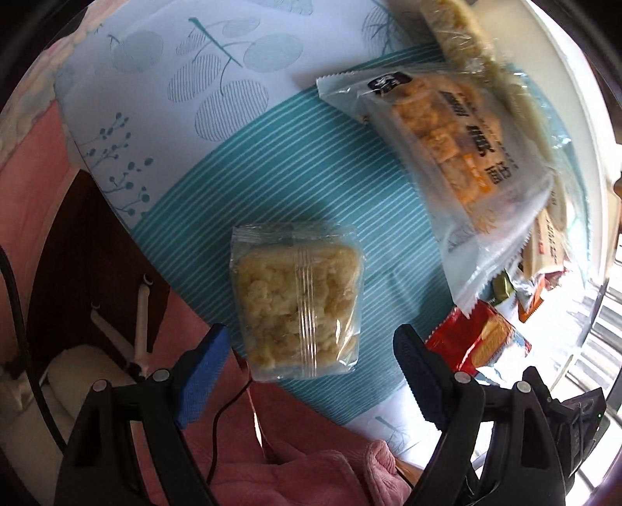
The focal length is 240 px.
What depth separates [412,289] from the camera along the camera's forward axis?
0.148 meters

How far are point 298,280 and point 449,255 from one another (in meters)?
0.066

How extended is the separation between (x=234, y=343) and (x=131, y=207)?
10.6 centimetres

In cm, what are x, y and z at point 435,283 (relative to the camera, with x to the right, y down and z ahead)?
(8.7, 1.4, 14.9)

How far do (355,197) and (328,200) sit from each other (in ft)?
0.051

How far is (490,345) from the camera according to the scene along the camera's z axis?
0.437ft

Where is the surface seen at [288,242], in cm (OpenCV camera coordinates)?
(-1.0, -1.0, 11.4)

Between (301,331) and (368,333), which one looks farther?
(368,333)

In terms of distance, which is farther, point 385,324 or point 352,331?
point 385,324

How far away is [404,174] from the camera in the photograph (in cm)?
12.6

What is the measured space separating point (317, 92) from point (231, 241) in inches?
3.75

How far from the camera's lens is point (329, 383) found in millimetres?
162

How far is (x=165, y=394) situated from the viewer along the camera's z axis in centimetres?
6.0

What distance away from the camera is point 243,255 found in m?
0.109

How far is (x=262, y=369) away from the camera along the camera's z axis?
0.397ft

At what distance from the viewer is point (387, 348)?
6.29 inches

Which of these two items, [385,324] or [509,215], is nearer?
[509,215]
